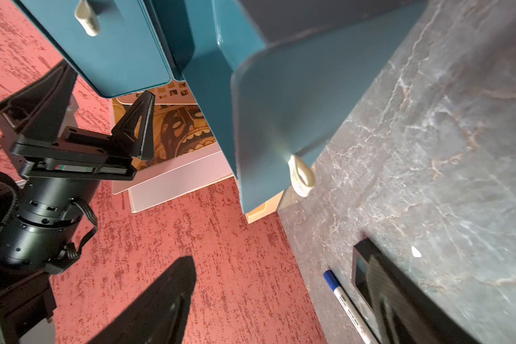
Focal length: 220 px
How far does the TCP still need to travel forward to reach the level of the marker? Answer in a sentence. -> Depth-wise, along the approach, the marker lies in front of the fingers by 112mm.
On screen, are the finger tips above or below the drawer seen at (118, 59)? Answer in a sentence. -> In the photo, the finger tips are below the drawer seen at (118, 59).
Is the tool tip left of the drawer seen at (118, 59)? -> No
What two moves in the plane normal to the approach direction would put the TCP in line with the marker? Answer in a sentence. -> To center the marker on the tool axis, the gripper moves 120mm to the right and 272mm down.
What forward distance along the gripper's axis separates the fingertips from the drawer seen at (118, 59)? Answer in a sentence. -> Measured along the approach axis, the fingertips are short of the drawer seen at (118, 59) by 156mm.
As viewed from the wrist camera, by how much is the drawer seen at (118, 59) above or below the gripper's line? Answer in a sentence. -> For the arm to point straight at the drawer seen at (118, 59), its up/down shift in the gripper's own frame is 63mm up.
